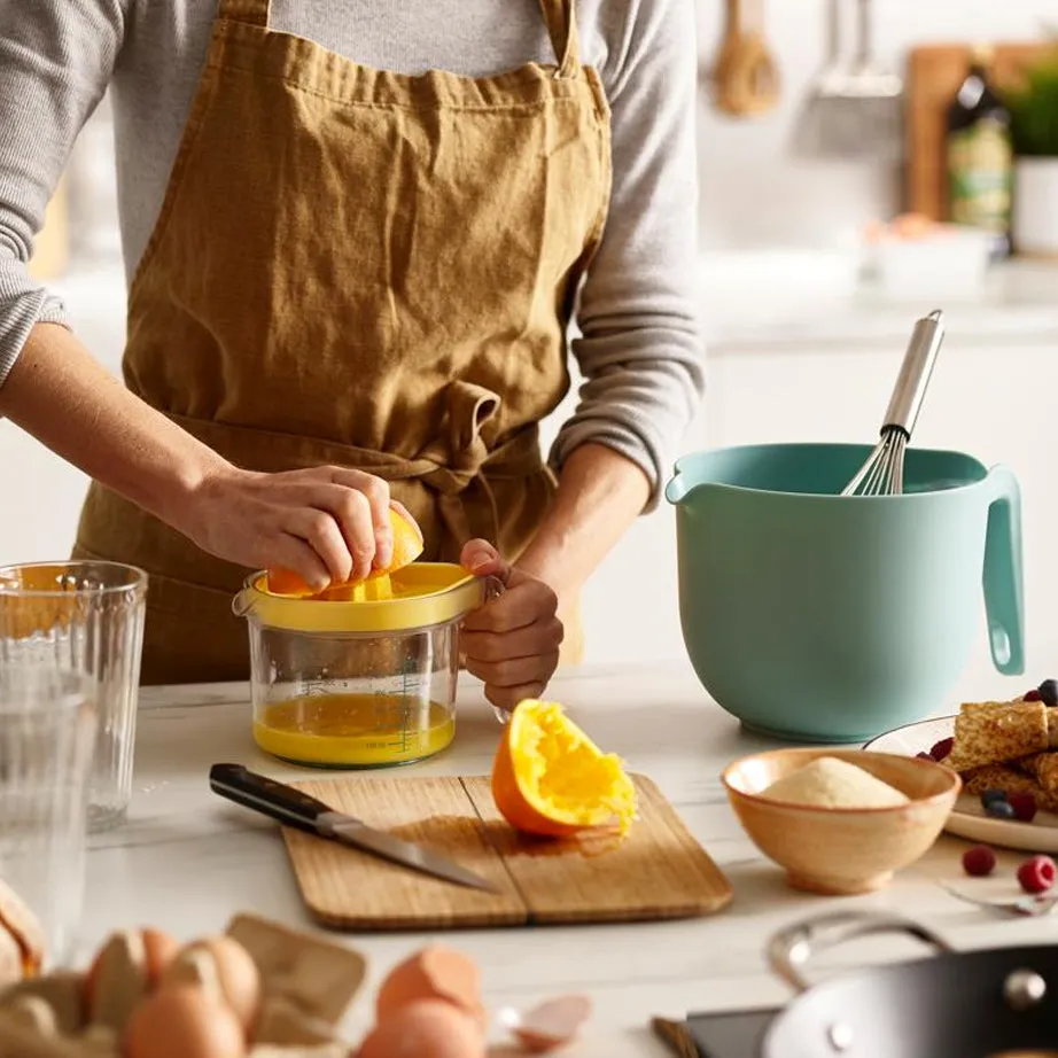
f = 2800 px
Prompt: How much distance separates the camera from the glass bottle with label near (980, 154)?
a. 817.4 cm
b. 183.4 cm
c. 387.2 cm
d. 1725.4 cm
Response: c

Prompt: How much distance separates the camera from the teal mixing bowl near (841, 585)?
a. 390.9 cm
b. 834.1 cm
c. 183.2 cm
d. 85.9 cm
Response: c

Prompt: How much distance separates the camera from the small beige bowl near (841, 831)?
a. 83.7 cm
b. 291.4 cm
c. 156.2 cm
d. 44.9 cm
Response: c

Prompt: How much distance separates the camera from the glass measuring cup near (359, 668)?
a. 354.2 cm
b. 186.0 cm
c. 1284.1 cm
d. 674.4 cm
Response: b

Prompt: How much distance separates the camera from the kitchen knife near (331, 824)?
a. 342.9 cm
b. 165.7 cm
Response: b

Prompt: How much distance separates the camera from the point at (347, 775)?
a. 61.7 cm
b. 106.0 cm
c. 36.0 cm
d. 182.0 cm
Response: d

